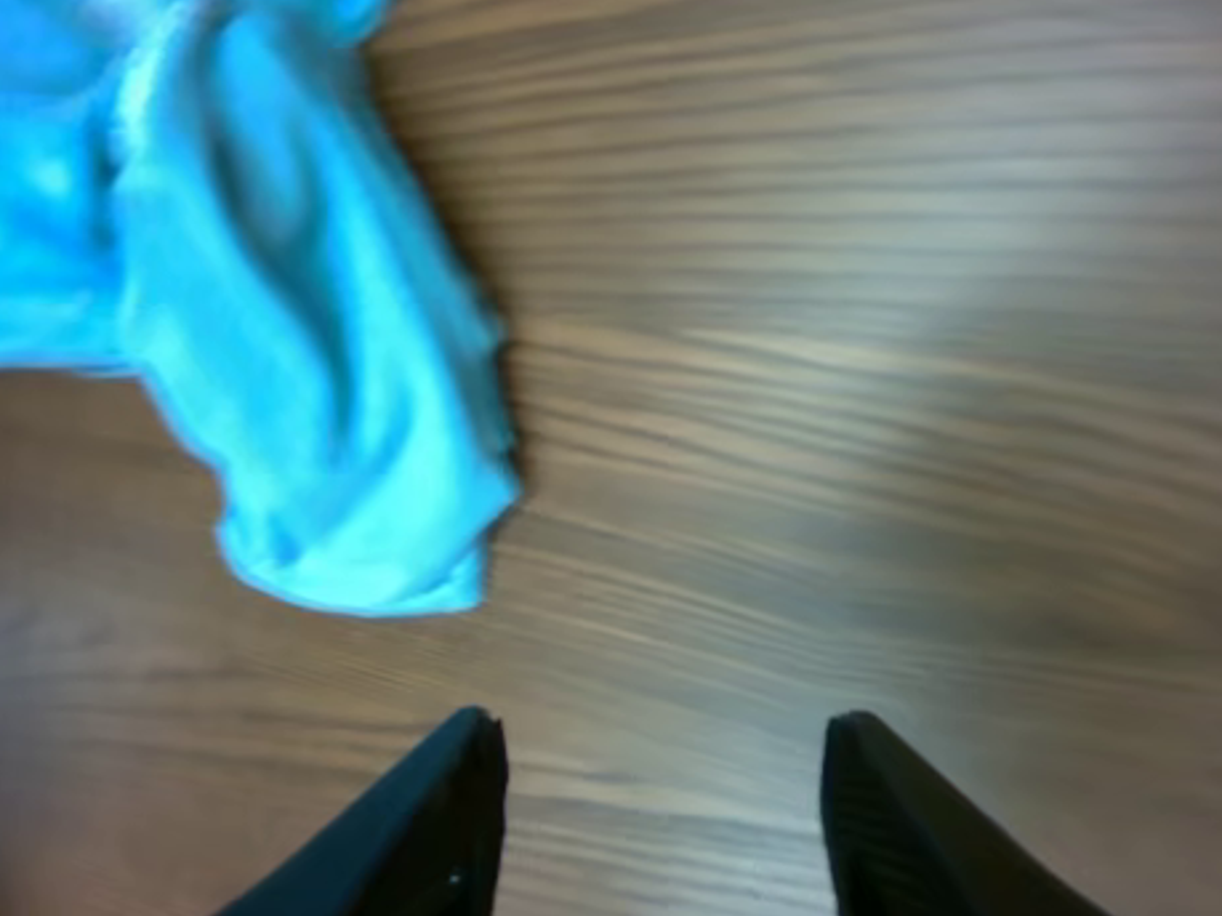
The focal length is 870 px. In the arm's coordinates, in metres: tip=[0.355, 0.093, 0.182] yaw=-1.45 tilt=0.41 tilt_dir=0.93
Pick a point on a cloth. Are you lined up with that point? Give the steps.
Cloth: at (163, 123)
Going straight down, the gripper lands at: (844, 464)
Gap right in the picture ≈ -0.202 m
Gap up in the picture ≈ 0.105 m
Picture right, in the arm's axes = (cos(yaw), sin(yaw)) = (cos(-1.45), sin(-1.45)) = (0.121, -0.993)
Picture up, in the arm's axes = (-sin(yaw), cos(yaw)) = (0.993, 0.121)
Move = gap right · picture right + gap up · picture up = -0.202 · (0.121, -0.993) + 0.105 · (0.993, 0.121) = (0.080, 0.213) m
Goal = tip + move = (0.355, 0.093) + (0.080, 0.213) = (0.435, 0.306) m
Length of the move = √(0.080² + 0.213²) = 0.228 m
Lined up (within 0.02 m)? 0.228 ≥ 0.02, so no
